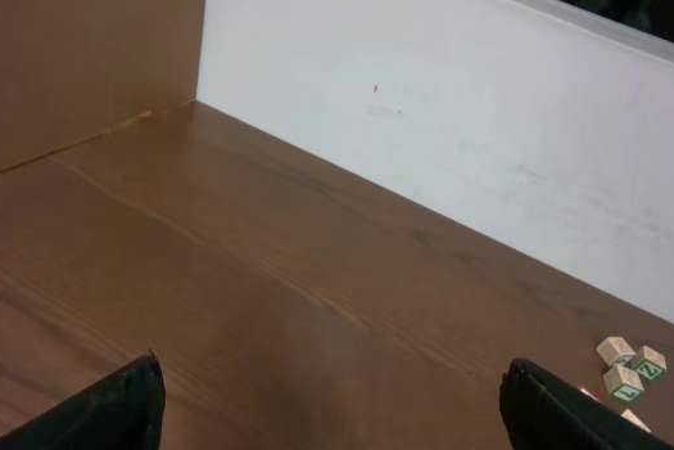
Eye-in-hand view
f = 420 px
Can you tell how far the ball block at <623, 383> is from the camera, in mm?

531 millimetres

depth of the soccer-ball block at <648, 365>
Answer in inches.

22.4 inches

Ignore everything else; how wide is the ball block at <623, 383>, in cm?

4.0 centimetres

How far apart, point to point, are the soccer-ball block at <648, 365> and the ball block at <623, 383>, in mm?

74 millimetres

